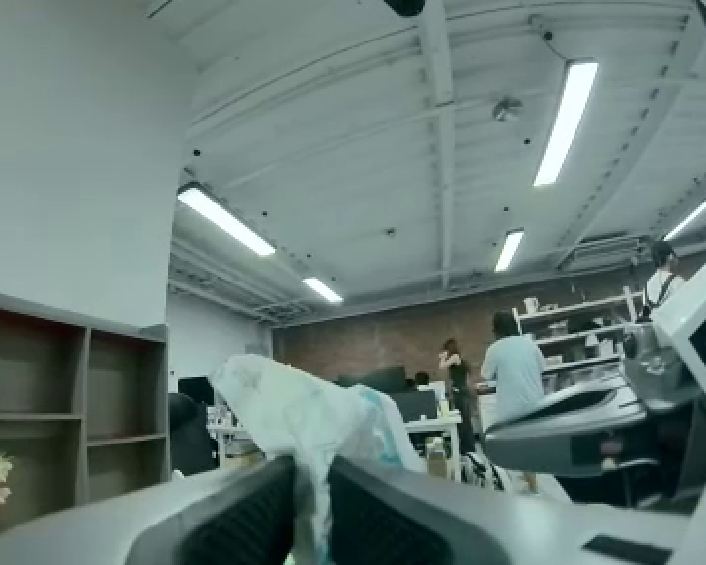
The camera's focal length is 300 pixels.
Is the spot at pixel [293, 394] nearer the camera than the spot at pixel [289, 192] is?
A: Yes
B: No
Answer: A: Yes
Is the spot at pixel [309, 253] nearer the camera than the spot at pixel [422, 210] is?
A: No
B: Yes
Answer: A: No
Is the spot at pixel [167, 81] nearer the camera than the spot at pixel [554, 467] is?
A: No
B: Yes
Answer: A: No
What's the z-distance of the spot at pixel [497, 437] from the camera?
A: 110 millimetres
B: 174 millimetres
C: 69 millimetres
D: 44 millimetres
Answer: B: 174 millimetres
